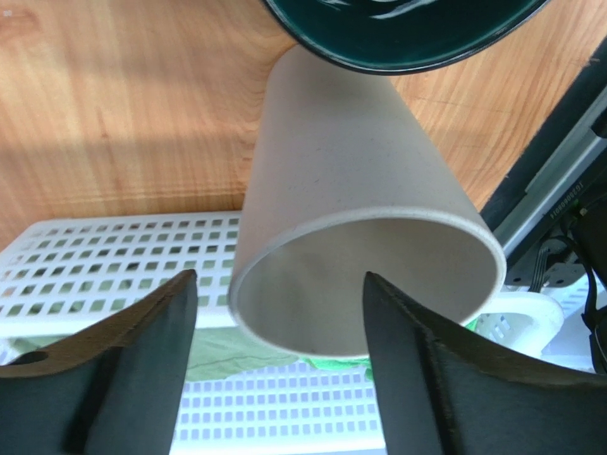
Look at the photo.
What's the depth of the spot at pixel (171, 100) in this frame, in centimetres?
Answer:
21.4 cm
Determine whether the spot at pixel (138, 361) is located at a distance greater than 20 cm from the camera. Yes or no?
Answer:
no
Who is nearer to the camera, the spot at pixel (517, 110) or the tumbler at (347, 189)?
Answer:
the tumbler at (347, 189)
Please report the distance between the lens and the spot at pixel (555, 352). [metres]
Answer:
0.494 m
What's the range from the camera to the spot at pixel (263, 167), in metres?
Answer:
0.141 m
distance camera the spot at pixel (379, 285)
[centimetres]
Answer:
12.7 cm
